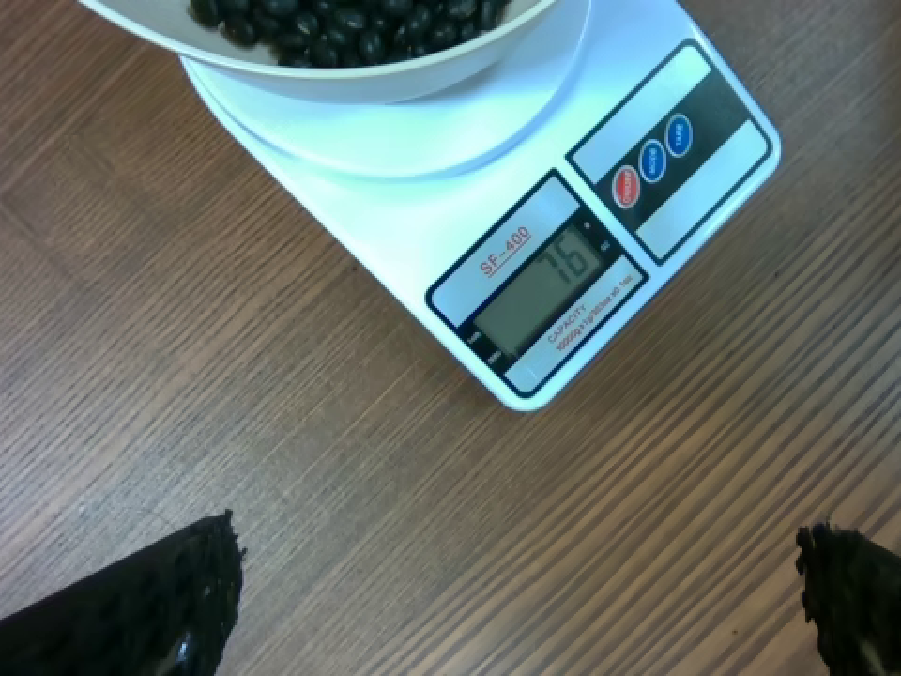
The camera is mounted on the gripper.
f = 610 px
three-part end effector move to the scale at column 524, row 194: left: 0.00 m / up: 0.02 m / forward: 0.15 m
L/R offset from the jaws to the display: right: 0.01 m
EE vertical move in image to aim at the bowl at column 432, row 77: up
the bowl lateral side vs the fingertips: left
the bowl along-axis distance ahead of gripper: 0.09 m
